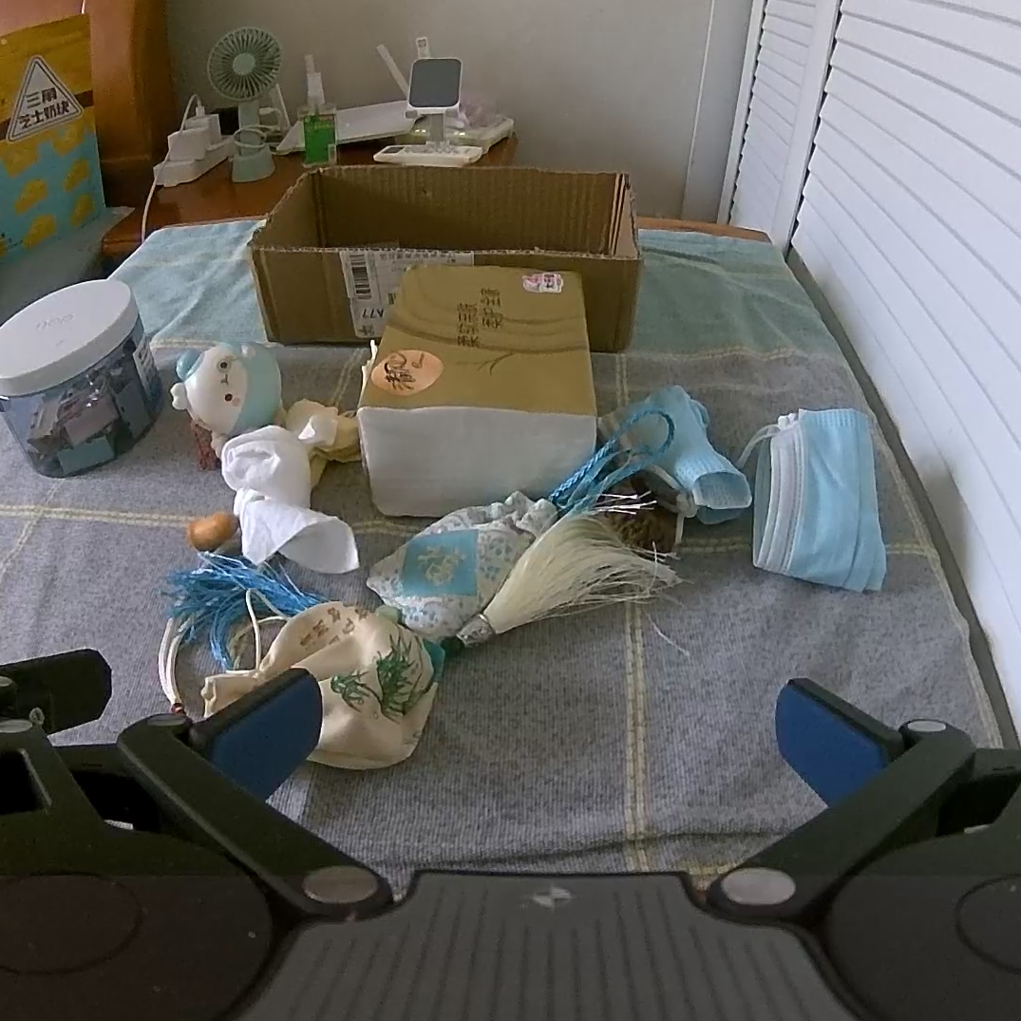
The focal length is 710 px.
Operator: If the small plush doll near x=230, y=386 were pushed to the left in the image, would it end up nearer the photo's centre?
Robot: No
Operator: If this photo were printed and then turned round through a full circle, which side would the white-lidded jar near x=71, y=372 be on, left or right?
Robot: Left
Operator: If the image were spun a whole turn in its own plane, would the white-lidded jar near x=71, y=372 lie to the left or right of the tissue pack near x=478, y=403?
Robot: Left
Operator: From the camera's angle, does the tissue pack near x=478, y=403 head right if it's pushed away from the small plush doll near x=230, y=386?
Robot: Yes
